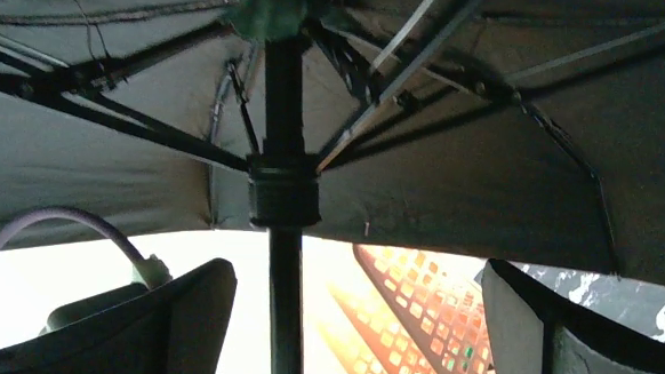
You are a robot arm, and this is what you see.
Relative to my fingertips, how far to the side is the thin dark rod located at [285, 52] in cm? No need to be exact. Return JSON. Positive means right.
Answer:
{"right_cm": -2}
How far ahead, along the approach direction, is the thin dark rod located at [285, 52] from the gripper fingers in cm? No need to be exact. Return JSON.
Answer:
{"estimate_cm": 5}
